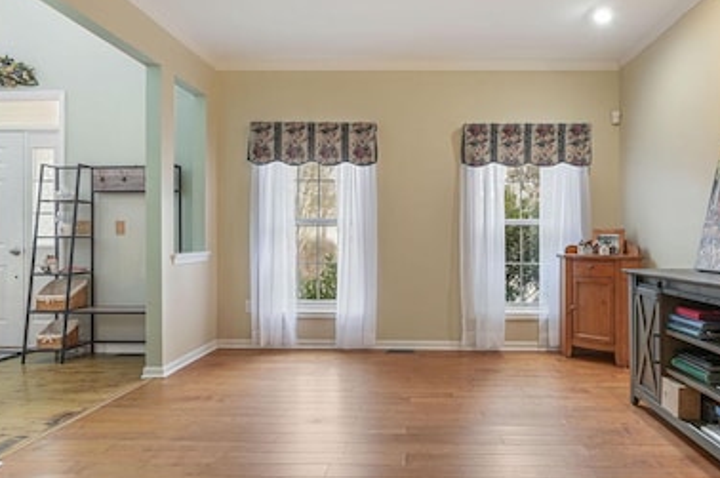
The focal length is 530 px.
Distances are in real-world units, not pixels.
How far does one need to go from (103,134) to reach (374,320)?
313 cm

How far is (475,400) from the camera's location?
136 inches

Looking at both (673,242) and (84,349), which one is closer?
(673,242)

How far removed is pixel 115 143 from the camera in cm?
530

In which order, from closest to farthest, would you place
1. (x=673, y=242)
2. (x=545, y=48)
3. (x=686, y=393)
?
(x=686, y=393)
(x=673, y=242)
(x=545, y=48)

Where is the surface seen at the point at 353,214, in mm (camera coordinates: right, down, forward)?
(-44, -236, 5029)

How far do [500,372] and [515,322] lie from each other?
3.01ft

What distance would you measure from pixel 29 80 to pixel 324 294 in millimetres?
3414

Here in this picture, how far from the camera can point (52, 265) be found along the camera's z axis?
527 centimetres

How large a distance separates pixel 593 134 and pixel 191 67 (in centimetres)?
373

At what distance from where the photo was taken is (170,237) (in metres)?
4.45

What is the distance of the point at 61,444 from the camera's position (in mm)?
2939

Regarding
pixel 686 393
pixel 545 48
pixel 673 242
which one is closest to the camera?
pixel 686 393

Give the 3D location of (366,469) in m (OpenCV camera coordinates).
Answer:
(0.04, 1.07, 2.48)

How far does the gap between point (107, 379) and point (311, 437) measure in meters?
2.14

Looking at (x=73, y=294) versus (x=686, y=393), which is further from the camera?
(x=73, y=294)

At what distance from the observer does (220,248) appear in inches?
209

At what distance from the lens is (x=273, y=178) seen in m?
5.18

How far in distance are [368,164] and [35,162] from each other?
3153 mm

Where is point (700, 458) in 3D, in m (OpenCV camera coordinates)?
(1.68, 1.08, 2.47)

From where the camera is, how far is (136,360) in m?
4.99

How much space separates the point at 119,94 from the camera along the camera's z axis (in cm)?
528
